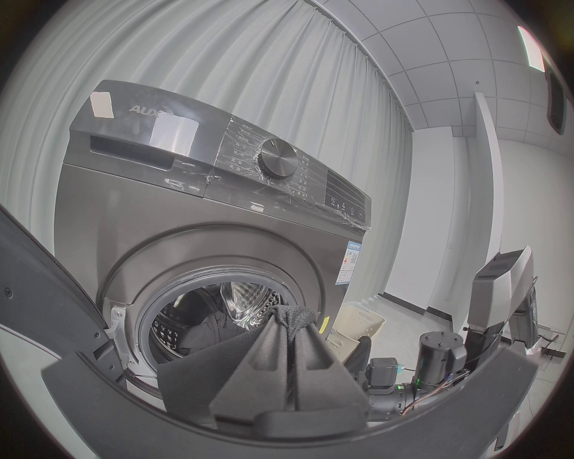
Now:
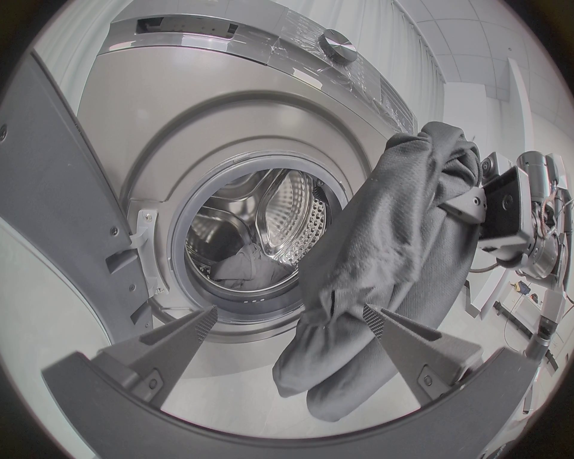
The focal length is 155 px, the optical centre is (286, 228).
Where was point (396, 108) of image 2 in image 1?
[344, 200]
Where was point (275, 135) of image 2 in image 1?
[218, 255]
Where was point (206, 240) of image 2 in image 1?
[174, 305]
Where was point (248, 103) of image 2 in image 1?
[192, 232]
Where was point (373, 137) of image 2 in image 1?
[316, 238]
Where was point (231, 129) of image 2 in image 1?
[179, 254]
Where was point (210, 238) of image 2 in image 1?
[178, 303]
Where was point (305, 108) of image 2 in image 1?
[244, 228]
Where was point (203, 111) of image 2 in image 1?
[155, 241]
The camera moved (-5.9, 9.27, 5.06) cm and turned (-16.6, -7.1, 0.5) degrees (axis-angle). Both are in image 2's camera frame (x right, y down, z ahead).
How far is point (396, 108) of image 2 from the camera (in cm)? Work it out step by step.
Match in image 1: (344, 200)
Lens distortion: too large to triangulate
Depth ≈ 21.7 cm
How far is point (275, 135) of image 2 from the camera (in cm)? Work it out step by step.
Match in image 1: (218, 255)
Lens distortion: too large to triangulate
Depth ≈ 17.8 cm
